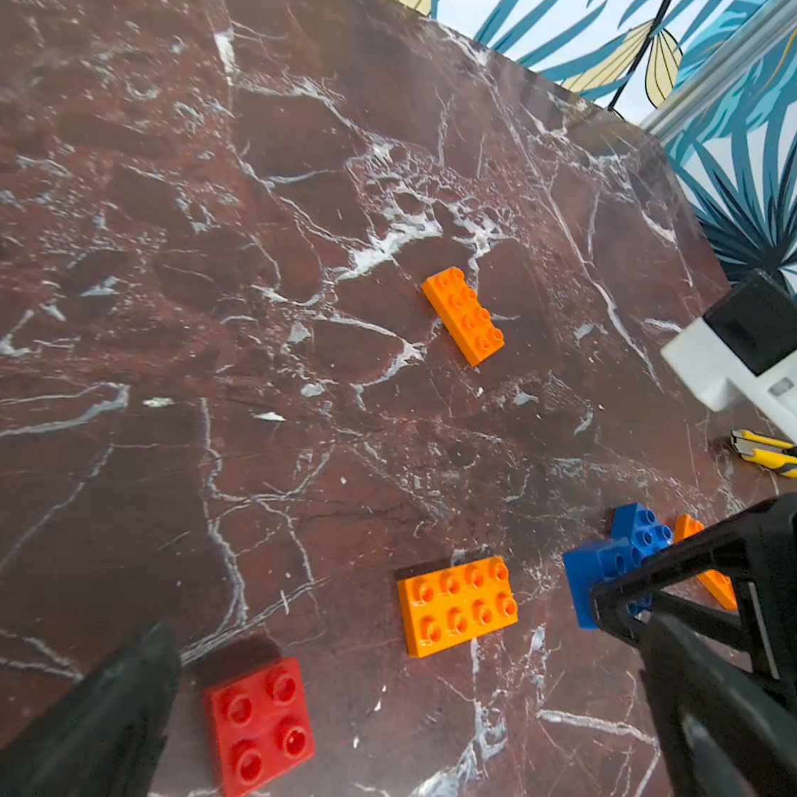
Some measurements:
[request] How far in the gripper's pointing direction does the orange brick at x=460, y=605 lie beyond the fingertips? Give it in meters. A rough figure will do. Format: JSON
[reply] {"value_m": 0.10}
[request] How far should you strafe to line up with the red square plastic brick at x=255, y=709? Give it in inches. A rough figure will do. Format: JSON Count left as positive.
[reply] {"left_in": 2}
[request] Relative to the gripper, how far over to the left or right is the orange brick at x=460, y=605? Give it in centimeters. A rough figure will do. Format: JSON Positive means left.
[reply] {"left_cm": -3}
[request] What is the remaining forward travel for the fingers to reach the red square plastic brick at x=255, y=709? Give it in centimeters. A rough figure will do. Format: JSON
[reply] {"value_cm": 4}
